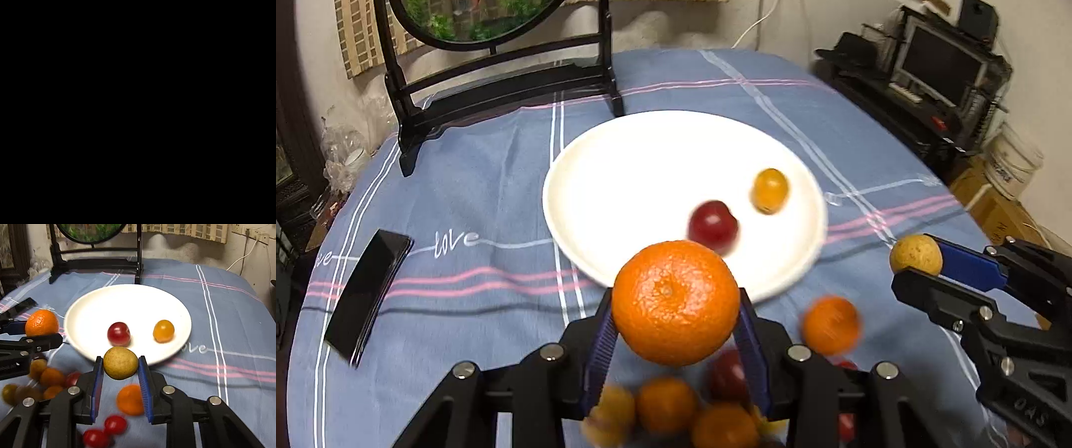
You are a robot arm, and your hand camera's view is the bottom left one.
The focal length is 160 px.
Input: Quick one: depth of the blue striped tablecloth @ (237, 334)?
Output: approx. 29.4 centimeters
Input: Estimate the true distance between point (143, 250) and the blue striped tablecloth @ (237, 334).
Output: approx. 99.6 centimeters
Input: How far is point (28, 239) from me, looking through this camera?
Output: approx. 109.7 centimeters
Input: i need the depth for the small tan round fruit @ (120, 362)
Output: approx. 11.2 centimeters
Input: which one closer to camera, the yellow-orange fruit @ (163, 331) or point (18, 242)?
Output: the yellow-orange fruit @ (163, 331)
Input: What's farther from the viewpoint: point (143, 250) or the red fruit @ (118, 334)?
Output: point (143, 250)
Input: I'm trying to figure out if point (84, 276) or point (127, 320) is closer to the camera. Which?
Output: point (127, 320)
